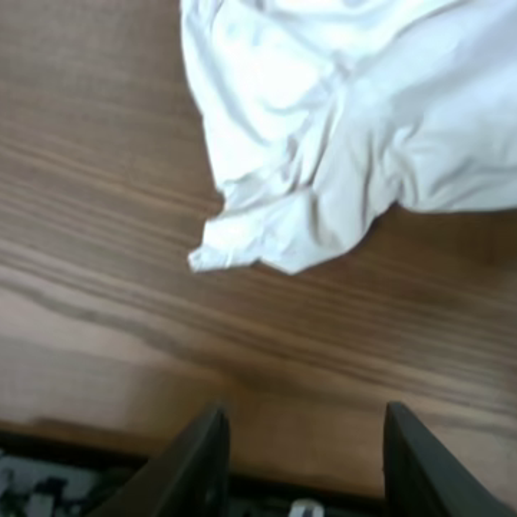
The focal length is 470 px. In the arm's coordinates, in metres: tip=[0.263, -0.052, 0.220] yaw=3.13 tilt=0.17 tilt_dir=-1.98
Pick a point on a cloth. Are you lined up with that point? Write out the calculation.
Cloth: pixel (428, 105)
Going straight down, the gripper lands at: (286, 208)
Error right in the picture ≈ 0.092 m
Error up in the picture ≈ 0.068 m
Picture right, in the arm's axes = (cos(yaw), sin(yaw)) = (cos(3.13), sin(3.13)) = (-1.000, 0.012)
Picture up, in the arm's axes = (-sin(yaw), cos(yaw)) = (-0.012, -1.000)
Move = error right × picture right + error up × picture up = 0.092 × (-1.000, 0.012) + 0.068 × (-0.012, -1.000) = (-0.093, -0.067) m
Target = tip + move = (0.263, -0.052) + (-0.093, -0.067) = (0.170, -0.119) m
Distance to move = √((-0.093)² + (-0.067)²) = 0.115 m
Lined up (within 0.02 m)? 0.115 ≥ 0.02, so no
